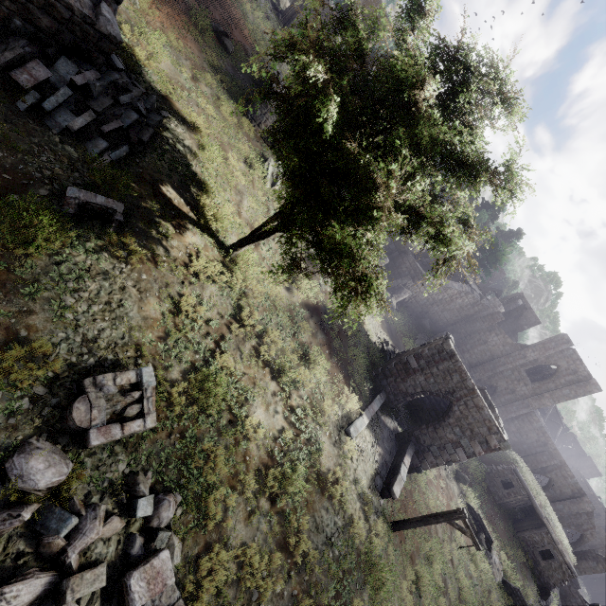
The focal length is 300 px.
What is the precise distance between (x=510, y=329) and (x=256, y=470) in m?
52.4

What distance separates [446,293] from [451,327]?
5.79m

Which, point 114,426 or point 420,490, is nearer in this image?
point 114,426

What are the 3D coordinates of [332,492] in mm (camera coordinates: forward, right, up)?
(10766, 1060, -6745)

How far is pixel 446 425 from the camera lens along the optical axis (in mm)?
16562

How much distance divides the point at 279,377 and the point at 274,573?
5693mm

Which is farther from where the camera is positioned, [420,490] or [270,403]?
[420,490]

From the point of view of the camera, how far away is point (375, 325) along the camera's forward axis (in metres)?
24.0

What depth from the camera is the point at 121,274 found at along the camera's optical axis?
800cm

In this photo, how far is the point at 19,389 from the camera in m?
5.58

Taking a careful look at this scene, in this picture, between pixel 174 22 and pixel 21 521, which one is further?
pixel 174 22

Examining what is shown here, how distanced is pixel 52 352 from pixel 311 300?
1118 centimetres

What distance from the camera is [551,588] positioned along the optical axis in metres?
23.8

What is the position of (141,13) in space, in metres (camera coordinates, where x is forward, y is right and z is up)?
(13.38, -7.13, 12.77)

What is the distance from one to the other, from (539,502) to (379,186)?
3191cm

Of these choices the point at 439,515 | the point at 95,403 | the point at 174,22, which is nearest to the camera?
the point at 95,403

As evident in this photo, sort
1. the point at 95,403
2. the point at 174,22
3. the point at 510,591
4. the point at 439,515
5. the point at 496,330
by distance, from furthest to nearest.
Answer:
the point at 496,330 → the point at 510,591 → the point at 174,22 → the point at 439,515 → the point at 95,403

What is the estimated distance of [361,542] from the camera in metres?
10.8

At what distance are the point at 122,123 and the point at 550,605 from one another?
4266 centimetres

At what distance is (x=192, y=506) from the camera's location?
7297 mm

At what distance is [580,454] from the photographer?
208ft

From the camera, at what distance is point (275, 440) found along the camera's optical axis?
10273 mm

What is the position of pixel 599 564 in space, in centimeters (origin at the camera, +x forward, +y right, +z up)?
(2884, 2826, -2492)
